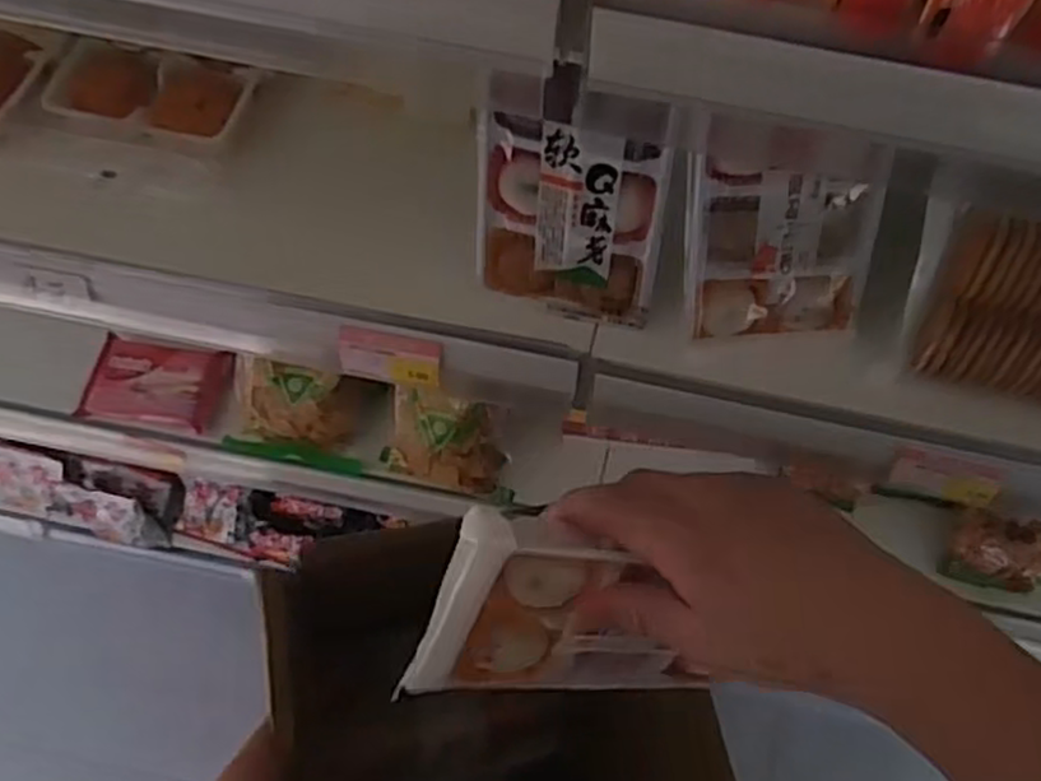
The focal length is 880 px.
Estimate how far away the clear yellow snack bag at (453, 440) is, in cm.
93.1
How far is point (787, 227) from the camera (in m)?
0.53
